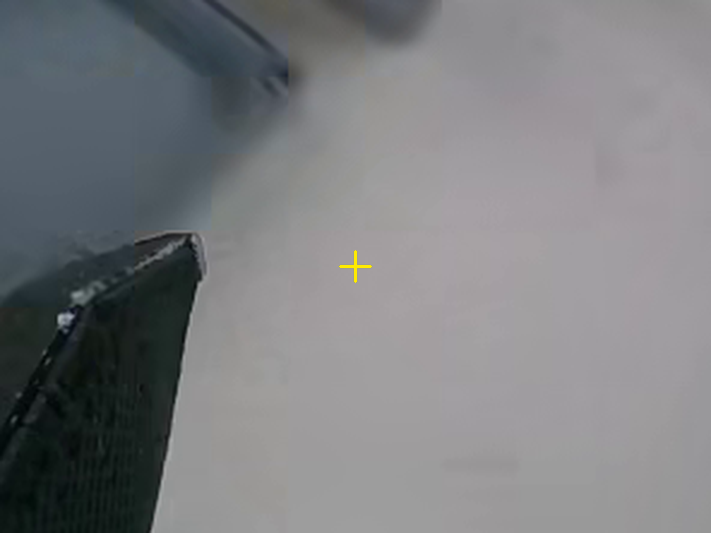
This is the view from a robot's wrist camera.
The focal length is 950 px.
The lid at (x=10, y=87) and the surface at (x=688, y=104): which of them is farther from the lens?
The surface at (x=688, y=104)
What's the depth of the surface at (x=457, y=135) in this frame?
0.21 m
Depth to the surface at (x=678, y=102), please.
0.23 m
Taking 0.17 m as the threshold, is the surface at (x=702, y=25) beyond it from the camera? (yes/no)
Yes
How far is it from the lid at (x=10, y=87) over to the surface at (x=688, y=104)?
0.15 m
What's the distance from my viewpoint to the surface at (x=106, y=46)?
0.19 m
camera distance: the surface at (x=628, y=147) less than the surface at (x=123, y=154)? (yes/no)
No
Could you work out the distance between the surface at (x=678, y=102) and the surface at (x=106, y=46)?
0.13 m
